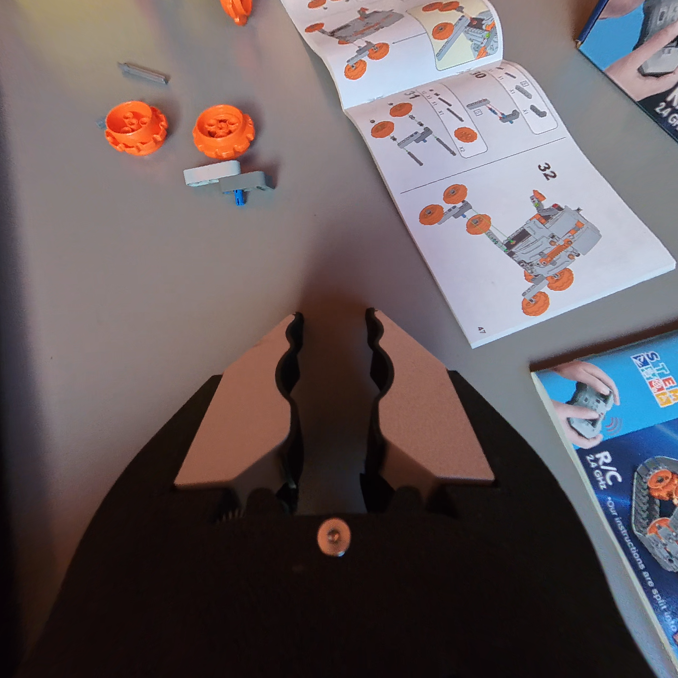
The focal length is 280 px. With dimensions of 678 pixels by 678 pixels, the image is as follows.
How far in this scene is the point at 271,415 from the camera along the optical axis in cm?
7.9

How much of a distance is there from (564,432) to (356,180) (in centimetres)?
17.9

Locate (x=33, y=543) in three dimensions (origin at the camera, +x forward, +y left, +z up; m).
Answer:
(0.128, 0.138, -0.092)

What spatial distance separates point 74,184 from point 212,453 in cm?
23.1

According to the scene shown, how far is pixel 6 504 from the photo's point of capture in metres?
0.13

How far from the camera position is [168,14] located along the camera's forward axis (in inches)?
9.49

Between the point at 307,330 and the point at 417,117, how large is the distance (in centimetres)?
16.1

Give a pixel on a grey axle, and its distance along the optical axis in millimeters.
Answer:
(143, 72), 215 millimeters

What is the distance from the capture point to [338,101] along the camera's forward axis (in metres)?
0.20

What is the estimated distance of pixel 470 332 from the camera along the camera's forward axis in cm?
15.0

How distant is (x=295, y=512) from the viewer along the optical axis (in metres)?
0.13

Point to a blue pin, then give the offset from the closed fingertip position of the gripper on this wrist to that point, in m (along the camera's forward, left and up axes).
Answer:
[240,198], offset (0.023, 0.059, 0.074)

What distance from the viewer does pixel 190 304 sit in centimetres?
16.1

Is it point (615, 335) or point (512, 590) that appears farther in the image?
point (615, 335)

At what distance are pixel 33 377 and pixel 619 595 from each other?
29.1 cm

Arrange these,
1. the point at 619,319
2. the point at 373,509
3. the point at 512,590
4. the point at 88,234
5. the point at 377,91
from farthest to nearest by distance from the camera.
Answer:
1. the point at 377,91
2. the point at 88,234
3. the point at 619,319
4. the point at 373,509
5. the point at 512,590

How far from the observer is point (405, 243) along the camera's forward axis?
6.64 inches

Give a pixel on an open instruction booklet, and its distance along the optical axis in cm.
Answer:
(513, 176), 17.7 cm

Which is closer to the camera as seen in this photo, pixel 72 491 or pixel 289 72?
pixel 72 491

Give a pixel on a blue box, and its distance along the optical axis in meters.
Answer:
[623, 458], 0.126 meters

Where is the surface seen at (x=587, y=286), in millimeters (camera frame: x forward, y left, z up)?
(155, -135, 28)
